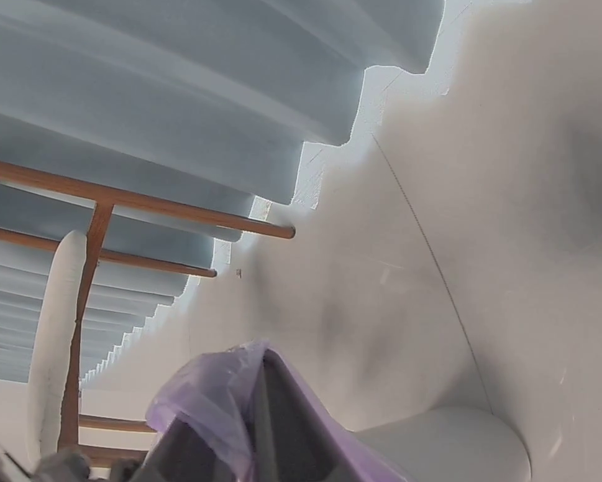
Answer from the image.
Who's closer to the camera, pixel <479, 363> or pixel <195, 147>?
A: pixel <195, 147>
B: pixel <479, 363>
B
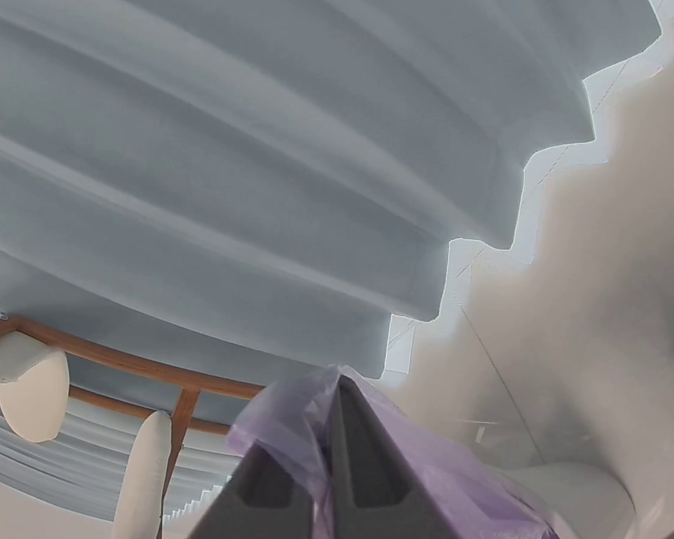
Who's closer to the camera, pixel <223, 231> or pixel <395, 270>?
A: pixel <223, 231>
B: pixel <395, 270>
A
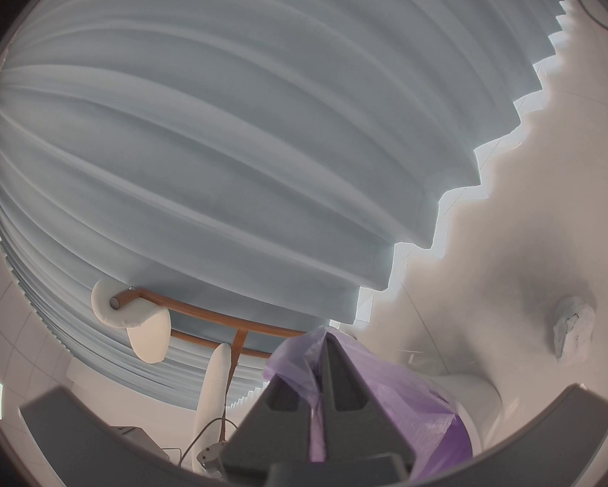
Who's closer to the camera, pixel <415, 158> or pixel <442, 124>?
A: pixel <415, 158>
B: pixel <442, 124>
B
